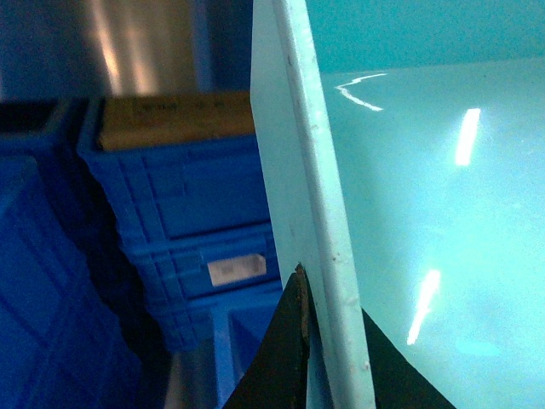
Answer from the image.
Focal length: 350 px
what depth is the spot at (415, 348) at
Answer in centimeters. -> Close to 15.1 cm.
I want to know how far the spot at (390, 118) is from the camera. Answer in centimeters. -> 17.1 cm or so.
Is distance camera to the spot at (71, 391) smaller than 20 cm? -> No
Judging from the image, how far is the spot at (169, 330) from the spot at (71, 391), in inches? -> They're about 7.9 in apart.
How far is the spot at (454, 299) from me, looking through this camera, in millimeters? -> I'd estimate 156 mm.
